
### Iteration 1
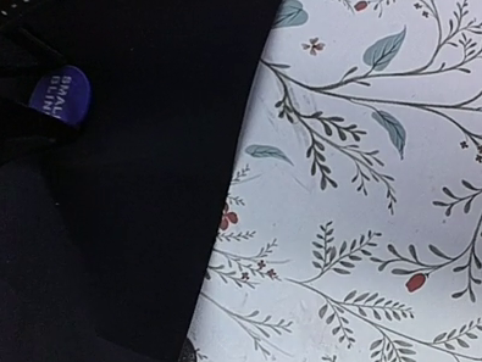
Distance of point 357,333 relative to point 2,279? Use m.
About 0.211 meters

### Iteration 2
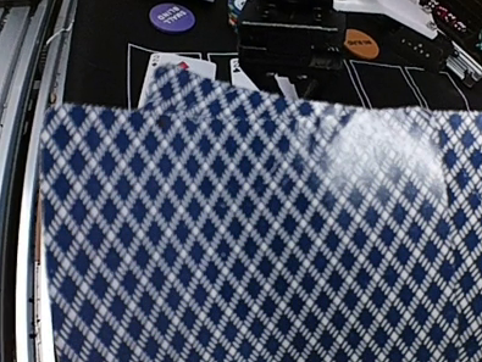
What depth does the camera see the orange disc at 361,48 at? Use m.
About 0.439 meters

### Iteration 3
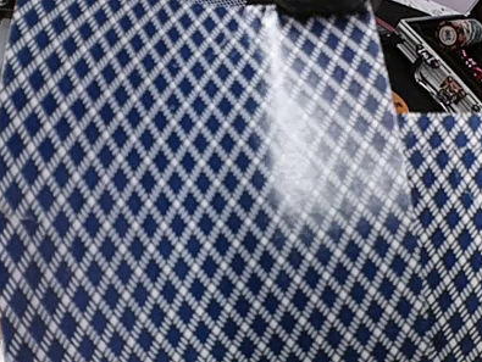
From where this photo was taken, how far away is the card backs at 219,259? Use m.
About 0.058 meters
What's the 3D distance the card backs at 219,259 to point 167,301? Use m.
About 0.009 meters
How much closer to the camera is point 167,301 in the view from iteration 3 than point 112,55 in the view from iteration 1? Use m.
0.181 meters
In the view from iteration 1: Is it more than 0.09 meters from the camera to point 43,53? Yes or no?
Yes
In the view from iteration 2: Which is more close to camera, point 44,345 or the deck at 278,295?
The deck at 278,295
